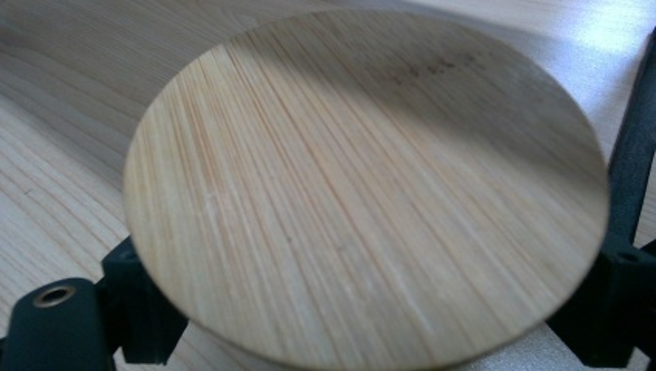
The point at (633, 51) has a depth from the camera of 193 mm.
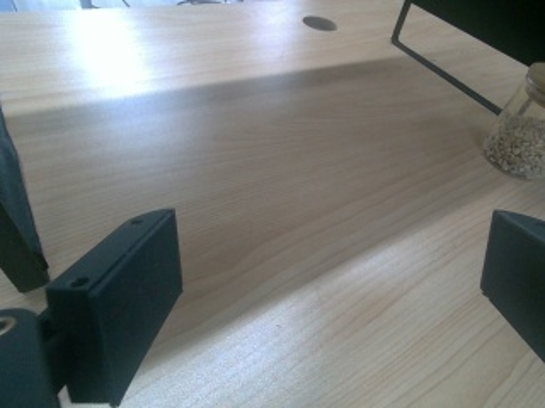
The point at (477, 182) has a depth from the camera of 294 mm.
